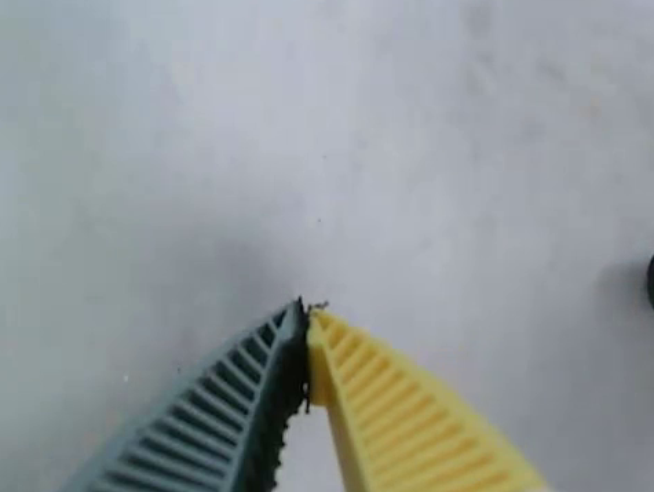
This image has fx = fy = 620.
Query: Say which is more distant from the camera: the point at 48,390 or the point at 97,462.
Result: the point at 48,390
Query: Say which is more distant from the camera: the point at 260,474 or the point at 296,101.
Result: the point at 296,101
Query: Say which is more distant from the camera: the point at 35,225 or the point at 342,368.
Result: the point at 35,225
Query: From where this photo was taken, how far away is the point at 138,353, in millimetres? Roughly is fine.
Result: 164 mm
